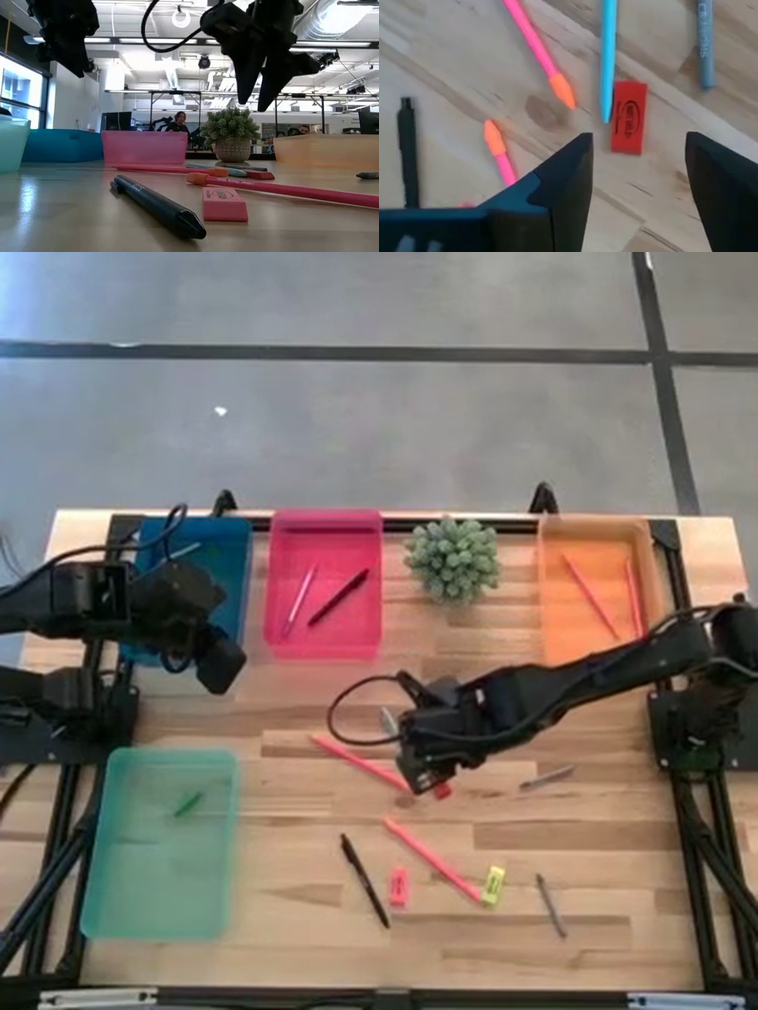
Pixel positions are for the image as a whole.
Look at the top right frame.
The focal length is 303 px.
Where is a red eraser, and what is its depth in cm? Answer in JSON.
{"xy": [627, 129], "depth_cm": 20.0}
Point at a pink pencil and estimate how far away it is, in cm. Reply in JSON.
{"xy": [517, 23], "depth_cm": 19.7}
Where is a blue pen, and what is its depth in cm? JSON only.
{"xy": [609, 19], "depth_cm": 18.7}
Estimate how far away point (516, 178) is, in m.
0.221
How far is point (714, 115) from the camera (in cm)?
19.2
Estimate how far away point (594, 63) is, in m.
0.198
